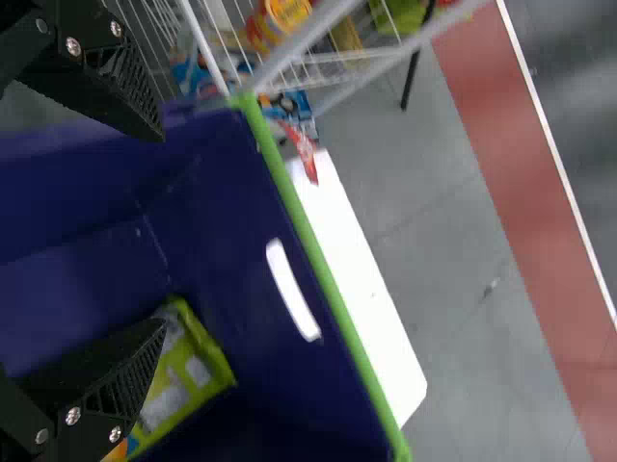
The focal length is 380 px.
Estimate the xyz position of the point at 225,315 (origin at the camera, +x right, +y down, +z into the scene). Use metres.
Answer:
(-0.110, 0.109, 0.476)

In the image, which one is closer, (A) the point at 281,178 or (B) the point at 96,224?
(A) the point at 281,178

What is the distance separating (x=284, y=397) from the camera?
44.6cm

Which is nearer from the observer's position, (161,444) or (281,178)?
(281,178)

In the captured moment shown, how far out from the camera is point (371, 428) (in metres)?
0.354

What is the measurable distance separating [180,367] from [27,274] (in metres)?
0.214

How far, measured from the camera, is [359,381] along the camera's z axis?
0.345 metres

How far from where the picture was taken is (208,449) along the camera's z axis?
437mm

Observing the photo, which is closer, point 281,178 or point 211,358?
point 281,178

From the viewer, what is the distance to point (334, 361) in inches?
14.19

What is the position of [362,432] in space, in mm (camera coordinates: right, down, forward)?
(48, 199, 368)

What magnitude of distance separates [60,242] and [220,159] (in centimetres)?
24.7

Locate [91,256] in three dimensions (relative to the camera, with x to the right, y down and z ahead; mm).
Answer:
(-289, 36, 492)

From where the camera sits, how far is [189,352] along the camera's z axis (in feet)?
1.605

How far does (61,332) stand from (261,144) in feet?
1.166

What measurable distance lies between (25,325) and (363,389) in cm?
39.8

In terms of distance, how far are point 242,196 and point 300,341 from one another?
0.158 m

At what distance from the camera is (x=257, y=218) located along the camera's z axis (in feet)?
1.203

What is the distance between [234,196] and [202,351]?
241 millimetres

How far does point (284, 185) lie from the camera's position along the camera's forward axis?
13.32 inches

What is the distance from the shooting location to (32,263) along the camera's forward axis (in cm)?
45.6
